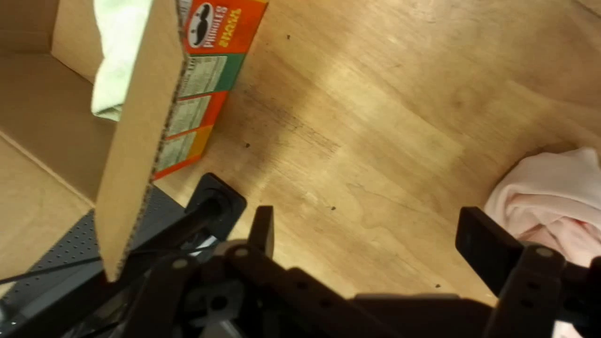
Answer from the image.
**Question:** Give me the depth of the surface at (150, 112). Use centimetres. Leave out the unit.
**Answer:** 21.5

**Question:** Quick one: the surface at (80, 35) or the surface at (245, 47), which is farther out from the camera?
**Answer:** surface at (80, 35)

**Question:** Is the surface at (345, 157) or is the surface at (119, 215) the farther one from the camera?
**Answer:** surface at (345, 157)

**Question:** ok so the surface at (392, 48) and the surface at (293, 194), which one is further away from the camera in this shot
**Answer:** surface at (293, 194)

